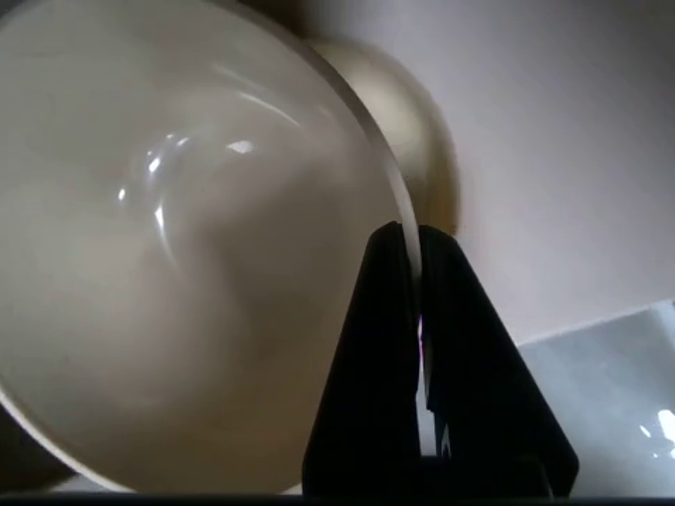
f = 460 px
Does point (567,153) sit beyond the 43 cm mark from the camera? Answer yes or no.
no

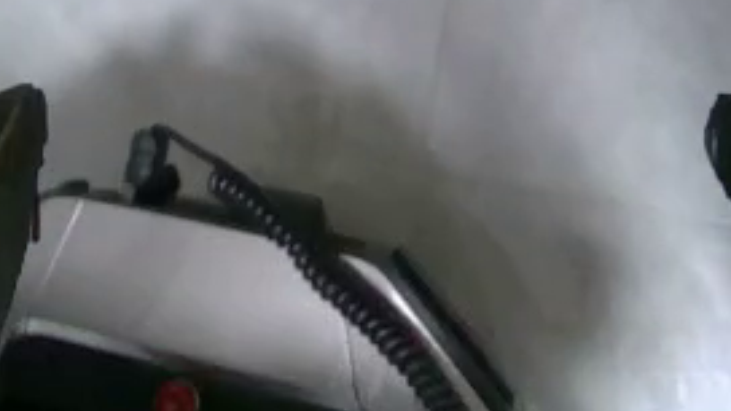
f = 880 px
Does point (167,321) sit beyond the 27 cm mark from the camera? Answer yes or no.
yes

